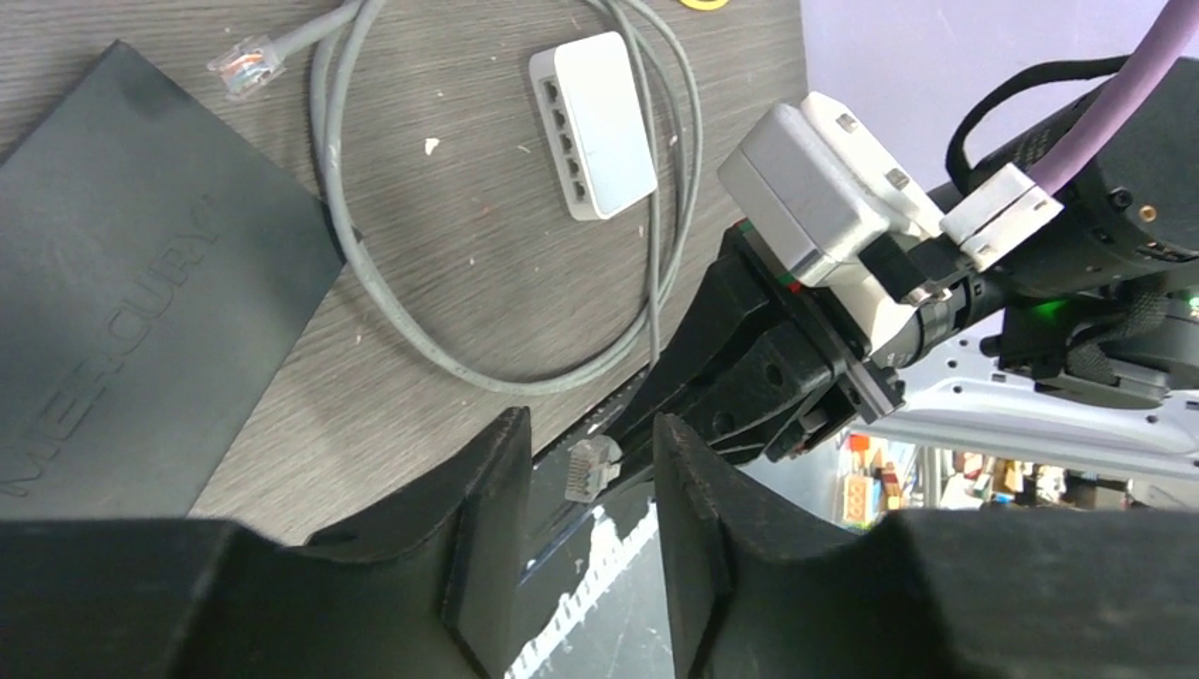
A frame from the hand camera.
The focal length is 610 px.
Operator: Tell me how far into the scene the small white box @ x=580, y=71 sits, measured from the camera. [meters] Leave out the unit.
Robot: 0.355
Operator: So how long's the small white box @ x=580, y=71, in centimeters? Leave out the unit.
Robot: 10.1
